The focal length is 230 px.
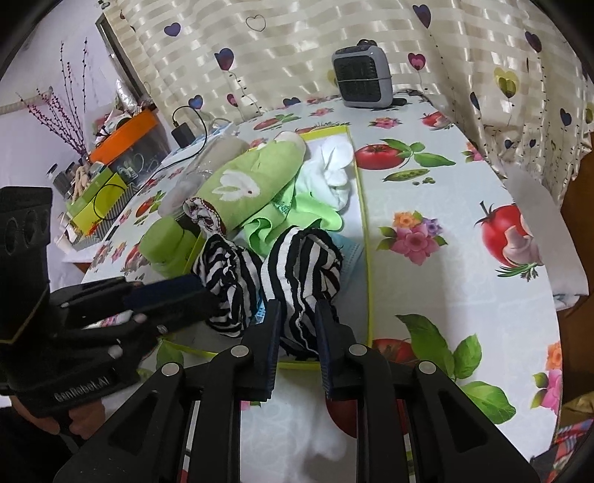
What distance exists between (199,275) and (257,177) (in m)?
0.09

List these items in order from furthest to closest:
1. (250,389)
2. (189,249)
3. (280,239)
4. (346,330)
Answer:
(189,249) > (280,239) > (346,330) > (250,389)

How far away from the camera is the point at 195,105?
21.47 inches

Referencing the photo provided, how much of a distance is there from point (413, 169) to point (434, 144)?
0.243 feet

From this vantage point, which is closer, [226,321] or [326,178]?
[226,321]

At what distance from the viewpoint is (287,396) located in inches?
4.98

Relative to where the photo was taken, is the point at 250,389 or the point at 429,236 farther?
the point at 429,236

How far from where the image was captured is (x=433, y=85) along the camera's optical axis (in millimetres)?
383

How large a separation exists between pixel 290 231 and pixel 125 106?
867mm

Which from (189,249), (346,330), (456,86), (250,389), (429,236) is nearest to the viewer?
(250,389)

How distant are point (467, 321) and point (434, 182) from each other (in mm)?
147

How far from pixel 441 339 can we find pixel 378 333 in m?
0.04

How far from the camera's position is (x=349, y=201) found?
218 mm

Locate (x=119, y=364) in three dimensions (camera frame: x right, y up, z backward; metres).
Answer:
(-0.075, -0.049, -0.066)

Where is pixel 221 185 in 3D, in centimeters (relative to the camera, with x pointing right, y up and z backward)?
(-5.7, 4.8, -16.3)

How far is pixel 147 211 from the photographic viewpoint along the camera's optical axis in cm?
41.7

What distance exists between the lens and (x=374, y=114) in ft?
1.16

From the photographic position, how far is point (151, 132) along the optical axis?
0.63m

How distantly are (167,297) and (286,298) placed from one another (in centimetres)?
8.5

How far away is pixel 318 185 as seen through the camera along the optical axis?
0.18 meters

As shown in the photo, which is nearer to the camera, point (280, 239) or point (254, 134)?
point (280, 239)

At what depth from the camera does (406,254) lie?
0.534ft

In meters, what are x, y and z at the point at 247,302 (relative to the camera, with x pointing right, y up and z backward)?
(-0.030, -0.034, -0.139)
